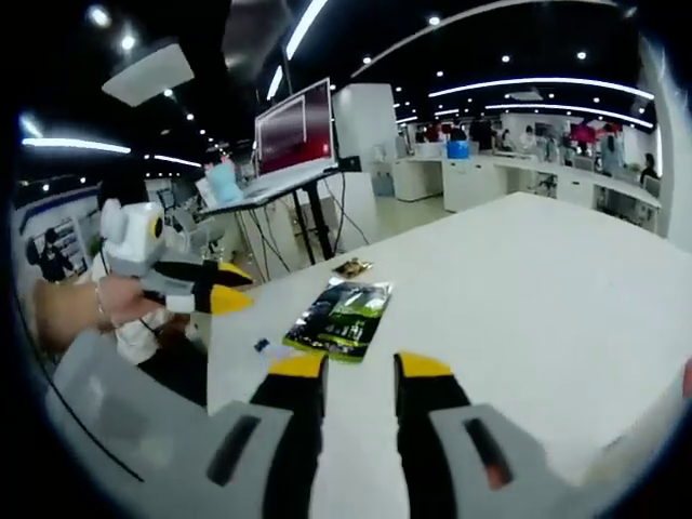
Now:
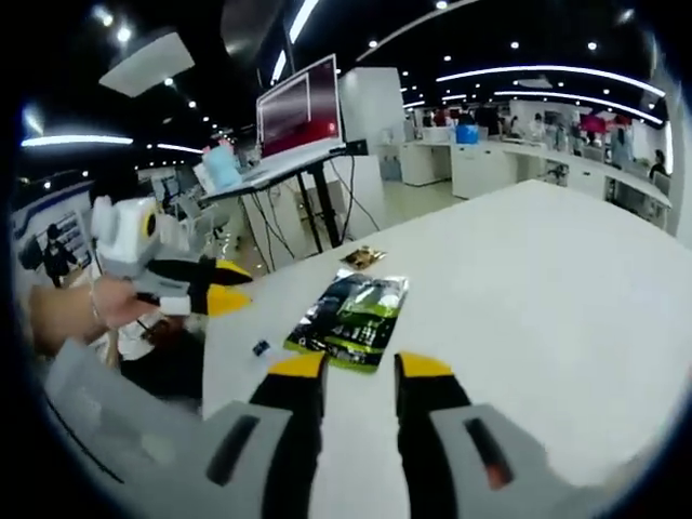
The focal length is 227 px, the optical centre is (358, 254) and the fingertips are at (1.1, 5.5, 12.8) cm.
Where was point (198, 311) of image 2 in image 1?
[201, 310]
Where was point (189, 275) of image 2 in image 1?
[194, 275]
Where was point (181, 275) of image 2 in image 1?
[185, 275]
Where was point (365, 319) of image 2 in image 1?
[353, 319]
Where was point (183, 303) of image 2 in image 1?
[187, 301]
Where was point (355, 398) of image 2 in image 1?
[353, 396]
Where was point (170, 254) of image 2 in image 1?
[174, 257]
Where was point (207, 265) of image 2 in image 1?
[210, 267]
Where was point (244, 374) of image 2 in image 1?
[246, 372]
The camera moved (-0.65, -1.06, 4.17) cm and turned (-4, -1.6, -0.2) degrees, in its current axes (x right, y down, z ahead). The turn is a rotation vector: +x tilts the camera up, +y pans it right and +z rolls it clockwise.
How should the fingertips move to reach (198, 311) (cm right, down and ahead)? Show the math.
In image 1: (201, 310)
Lens distortion: too large to triangulate
Depth by eye ≈ 18.0 cm
Right of the camera ≈ -16.0 cm
Down from the camera ≈ 5.8 cm
From the fingertips = (right, down, depth) - fingertips = (-16.0, 5.8, 18.0) - (1.1, 5.5, 12.8) = (-17.1, 0.3, 5.2) cm
Would the fingertips close on that exact spot? no
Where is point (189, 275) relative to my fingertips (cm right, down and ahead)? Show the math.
In image 1: (194, 275)
Lens distortion: too large to triangulate
Depth by eye ≈ 20.5 cm
Right of the camera ≈ -19.2 cm
Down from the camera ≈ 2.4 cm
From the fingertips = (right, down, depth) - fingertips = (-19.2, 2.4, 20.5) - (1.1, 5.5, 12.8) = (-20.3, -3.1, 7.7) cm
Would the fingertips close on that exact spot? no
